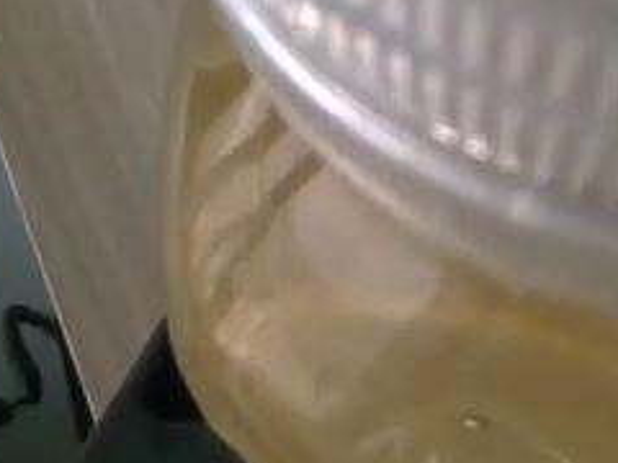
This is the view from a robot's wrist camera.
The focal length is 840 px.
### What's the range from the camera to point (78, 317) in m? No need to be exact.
0.35 m

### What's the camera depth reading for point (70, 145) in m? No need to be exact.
0.39 m

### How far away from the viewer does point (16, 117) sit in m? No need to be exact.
0.39 m

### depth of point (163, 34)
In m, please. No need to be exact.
0.43 m

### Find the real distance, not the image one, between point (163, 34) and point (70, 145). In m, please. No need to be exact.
0.08 m

